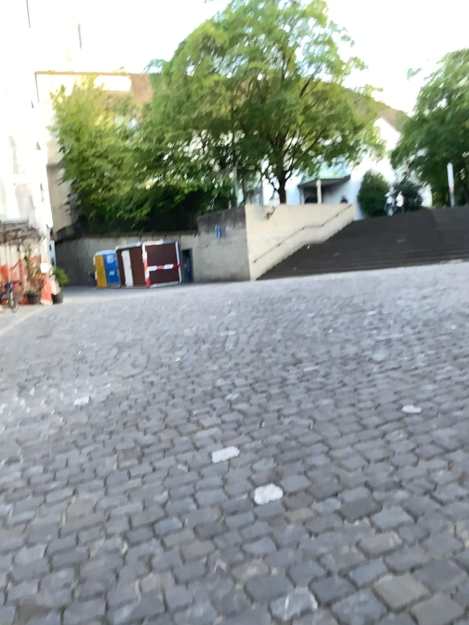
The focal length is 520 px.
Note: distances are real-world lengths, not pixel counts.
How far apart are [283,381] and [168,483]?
6.31 feet

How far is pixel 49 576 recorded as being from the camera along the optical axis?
212cm

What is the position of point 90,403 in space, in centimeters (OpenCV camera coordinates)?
(-130, 89, 473)

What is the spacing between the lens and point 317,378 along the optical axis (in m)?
4.50

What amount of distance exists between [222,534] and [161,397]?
2.28 meters

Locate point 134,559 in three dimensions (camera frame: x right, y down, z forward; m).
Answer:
(-0.41, 1.06, 2.17)

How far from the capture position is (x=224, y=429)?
3498 millimetres

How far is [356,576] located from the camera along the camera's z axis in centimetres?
188

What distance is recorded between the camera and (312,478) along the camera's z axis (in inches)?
104

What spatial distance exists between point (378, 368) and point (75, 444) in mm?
2587

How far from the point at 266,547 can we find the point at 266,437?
3.80ft

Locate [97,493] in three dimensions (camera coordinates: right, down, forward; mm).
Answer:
(-735, 1016, 2812)

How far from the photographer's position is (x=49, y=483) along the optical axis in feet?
9.89

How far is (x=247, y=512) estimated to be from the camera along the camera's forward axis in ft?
7.90

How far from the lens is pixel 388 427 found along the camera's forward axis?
3172mm

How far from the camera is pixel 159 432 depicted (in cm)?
362

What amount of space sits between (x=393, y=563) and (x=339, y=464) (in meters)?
0.86
